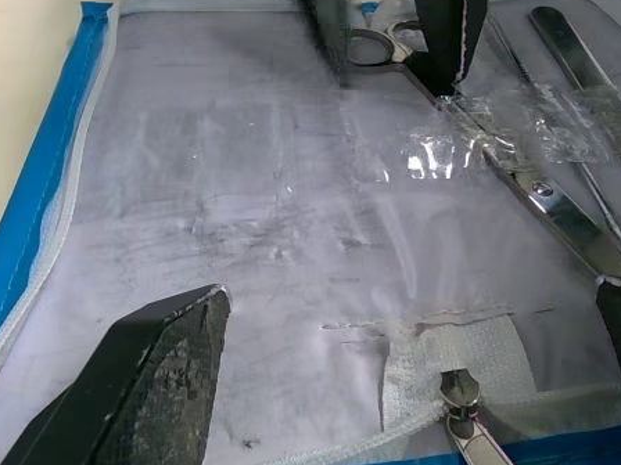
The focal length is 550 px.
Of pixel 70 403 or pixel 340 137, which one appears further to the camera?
pixel 340 137

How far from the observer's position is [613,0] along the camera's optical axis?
180 mm

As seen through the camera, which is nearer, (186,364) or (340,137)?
(186,364)

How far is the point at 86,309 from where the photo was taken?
0.385 ft

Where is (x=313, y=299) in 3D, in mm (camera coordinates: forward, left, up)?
(114, -1, -14)

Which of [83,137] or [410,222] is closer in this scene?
[410,222]

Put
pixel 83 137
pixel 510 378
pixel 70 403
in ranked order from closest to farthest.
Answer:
pixel 70 403, pixel 510 378, pixel 83 137

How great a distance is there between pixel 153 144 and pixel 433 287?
87mm

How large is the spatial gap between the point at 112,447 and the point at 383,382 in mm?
54

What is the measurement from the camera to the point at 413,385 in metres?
0.099

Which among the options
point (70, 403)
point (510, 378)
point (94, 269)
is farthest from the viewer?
point (94, 269)

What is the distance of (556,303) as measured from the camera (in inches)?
4.18

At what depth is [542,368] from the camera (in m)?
0.098

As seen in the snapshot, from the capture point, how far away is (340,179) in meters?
0.137

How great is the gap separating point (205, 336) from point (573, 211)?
0.288ft

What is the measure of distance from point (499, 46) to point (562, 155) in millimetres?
57

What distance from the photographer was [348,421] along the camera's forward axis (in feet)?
0.317

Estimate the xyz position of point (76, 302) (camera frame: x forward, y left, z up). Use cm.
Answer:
(11.9, 4.9, -1.5)

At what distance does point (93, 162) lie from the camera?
5.92 inches

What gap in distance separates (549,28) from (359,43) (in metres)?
0.065

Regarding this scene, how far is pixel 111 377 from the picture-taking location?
0.216ft

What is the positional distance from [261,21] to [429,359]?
14.2 centimetres

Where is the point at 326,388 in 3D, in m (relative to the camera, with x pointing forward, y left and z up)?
(0.101, -0.003, -0.029)
